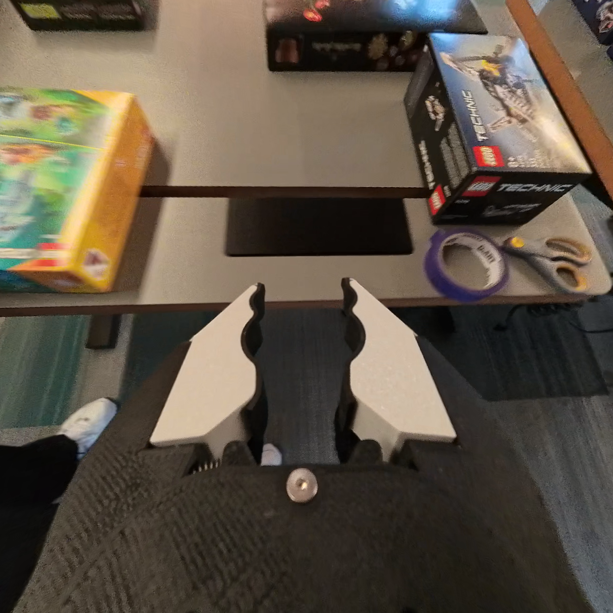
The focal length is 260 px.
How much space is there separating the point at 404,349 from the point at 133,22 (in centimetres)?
73.6

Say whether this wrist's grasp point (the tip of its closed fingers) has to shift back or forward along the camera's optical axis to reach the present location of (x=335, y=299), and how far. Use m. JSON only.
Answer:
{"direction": "forward", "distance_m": 0.167}

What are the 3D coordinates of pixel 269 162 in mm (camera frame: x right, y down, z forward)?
(-56, -219, 390)

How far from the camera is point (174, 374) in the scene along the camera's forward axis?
0.08 metres

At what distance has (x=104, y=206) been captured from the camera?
0.29m

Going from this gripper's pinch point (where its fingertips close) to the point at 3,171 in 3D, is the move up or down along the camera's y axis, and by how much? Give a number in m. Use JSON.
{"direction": "up", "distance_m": 0.133}

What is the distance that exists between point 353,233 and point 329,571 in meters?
0.35

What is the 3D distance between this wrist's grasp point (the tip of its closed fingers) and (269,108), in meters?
0.43

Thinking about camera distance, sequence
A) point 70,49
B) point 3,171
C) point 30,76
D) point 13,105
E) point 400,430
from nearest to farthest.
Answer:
point 400,430 → point 3,171 → point 13,105 → point 30,76 → point 70,49

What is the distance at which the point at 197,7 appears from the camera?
0.52 m

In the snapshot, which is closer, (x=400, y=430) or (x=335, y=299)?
(x=400, y=430)

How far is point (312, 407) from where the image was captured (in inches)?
36.13

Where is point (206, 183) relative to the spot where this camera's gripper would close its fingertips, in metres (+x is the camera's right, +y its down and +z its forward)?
(-0.142, -0.163, 0.215)

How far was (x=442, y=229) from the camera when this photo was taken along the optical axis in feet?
1.21

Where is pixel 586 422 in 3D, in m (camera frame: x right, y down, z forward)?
(1.041, 0.431, 0.955)

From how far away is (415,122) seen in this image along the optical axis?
41.0 cm

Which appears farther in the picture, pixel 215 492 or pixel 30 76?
pixel 30 76

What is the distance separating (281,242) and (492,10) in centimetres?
79.5

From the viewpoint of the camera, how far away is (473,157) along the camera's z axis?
0.948 feet

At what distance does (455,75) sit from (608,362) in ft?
4.43

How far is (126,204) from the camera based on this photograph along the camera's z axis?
1.078 feet

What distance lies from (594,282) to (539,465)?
91.0 cm

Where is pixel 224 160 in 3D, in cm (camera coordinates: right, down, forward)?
(-12.3, -21.9, 38.6)

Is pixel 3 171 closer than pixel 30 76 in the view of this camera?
Yes

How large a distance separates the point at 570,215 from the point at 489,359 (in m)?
0.79

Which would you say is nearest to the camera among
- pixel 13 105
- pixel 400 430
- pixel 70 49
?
pixel 400 430

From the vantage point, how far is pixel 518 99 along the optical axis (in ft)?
1.07
